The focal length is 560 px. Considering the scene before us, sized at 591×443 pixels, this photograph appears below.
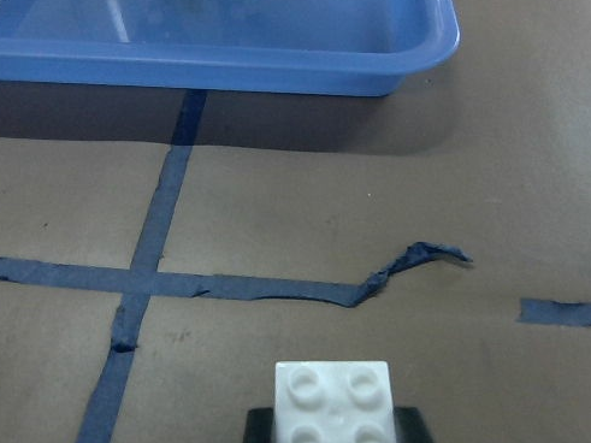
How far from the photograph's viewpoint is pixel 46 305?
0.193 metres

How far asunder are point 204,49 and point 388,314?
13.4 cm

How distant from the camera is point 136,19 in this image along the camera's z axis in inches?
12.24

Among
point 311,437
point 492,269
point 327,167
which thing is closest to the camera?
point 311,437

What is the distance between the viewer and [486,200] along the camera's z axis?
0.750 ft

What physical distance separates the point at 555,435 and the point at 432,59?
0.496 ft

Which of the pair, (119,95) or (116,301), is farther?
(119,95)

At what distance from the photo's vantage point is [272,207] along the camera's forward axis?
0.224 metres

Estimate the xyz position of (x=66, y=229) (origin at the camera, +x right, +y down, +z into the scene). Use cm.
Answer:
(-8.8, 0.3, 21.5)

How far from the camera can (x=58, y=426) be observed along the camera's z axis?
0.165m

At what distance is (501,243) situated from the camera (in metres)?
0.214

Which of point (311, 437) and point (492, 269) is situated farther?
point (492, 269)

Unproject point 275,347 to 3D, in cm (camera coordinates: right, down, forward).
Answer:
(-0.7, 4.2, 18.4)

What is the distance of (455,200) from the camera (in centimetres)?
22.8

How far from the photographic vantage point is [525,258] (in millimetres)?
210

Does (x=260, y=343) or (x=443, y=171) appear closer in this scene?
(x=260, y=343)

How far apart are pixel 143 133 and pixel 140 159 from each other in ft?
0.056

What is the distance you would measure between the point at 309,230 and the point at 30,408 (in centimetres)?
11.3

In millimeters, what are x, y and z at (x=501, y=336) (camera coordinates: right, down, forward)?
(70, 39, 188)

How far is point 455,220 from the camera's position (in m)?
0.221

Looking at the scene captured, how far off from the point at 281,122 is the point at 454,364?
13.4 centimetres

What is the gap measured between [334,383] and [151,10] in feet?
0.823

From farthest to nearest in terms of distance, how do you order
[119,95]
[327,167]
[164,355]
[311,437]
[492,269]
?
1. [119,95]
2. [327,167]
3. [492,269]
4. [164,355]
5. [311,437]
